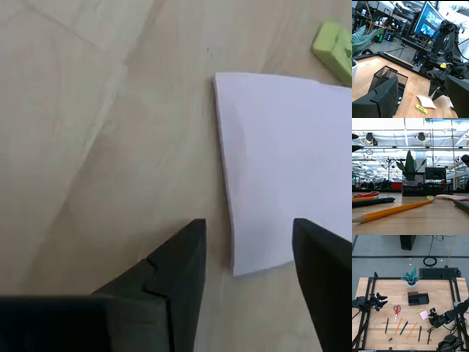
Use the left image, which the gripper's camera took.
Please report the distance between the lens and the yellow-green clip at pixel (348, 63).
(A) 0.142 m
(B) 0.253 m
A

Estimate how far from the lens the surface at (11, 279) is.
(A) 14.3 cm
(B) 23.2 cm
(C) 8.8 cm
C

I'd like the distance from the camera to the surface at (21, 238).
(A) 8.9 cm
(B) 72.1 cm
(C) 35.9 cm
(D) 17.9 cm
A

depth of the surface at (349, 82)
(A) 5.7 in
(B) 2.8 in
A

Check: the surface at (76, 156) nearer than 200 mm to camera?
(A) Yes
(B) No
A

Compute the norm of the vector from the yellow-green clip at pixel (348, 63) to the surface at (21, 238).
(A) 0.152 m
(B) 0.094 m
A

